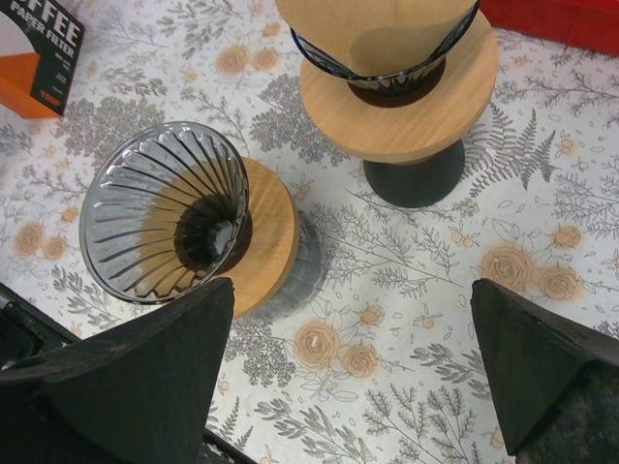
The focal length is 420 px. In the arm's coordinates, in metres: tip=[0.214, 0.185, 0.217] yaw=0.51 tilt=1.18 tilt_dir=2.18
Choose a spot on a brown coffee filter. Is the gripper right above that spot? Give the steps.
Brown coffee filter: pixel (375, 21)
Where the gripper would land: (413, 331)
Error right in the picture ≈ 0.011 m, ignoring height (the point only appears left of the landing spot because of the viewpoint)
Error up in the picture ≈ 0.113 m
Picture right, in the arm's axes = (cos(yaw), sin(yaw)) = (cos(0.51), sin(0.51)) = (0.873, 0.488)
Picture up, in the arm's axes = (-sin(yaw), cos(yaw)) = (-0.488, 0.873)
Move = error right × picture right + error up × picture up = 0.011 × (0.873, 0.488) + 0.113 × (-0.488, 0.873) = (-0.046, 0.104) m
Target = tip + move = (0.214, 0.185) + (-0.046, 0.104) = (0.168, 0.289) m
Length of the move = √((-0.046)² + 0.104²) = 0.114 m
Lined up (within 0.02 m)? 0.114 ≥ 0.02, so no
